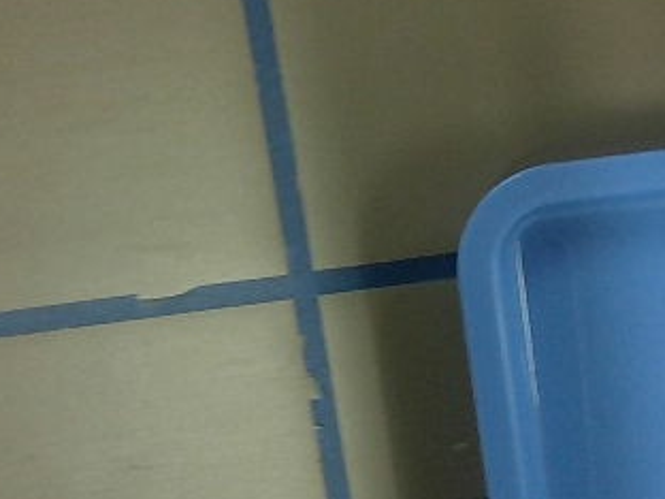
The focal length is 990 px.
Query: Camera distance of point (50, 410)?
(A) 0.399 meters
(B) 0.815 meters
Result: A
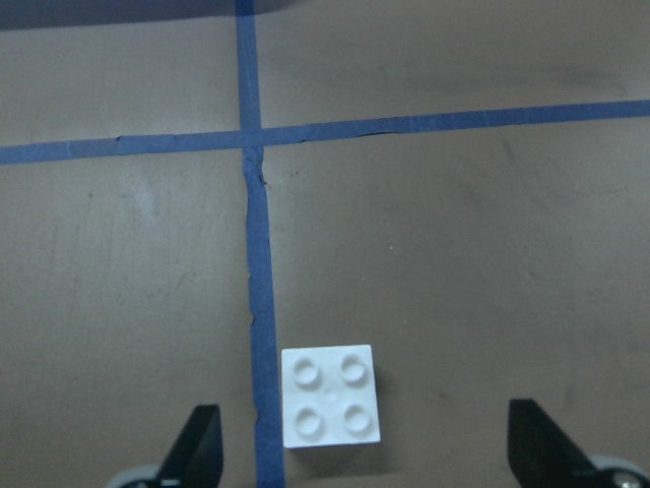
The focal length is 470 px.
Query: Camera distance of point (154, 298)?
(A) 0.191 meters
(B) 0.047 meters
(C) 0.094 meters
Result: A
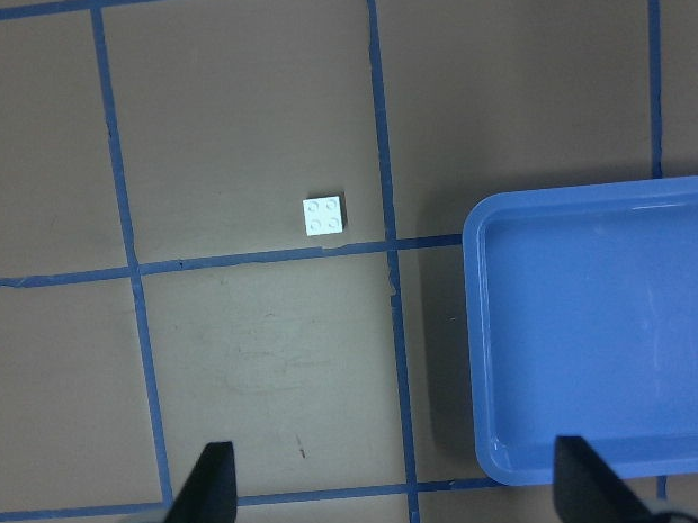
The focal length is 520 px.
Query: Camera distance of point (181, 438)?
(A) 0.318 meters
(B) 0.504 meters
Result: B
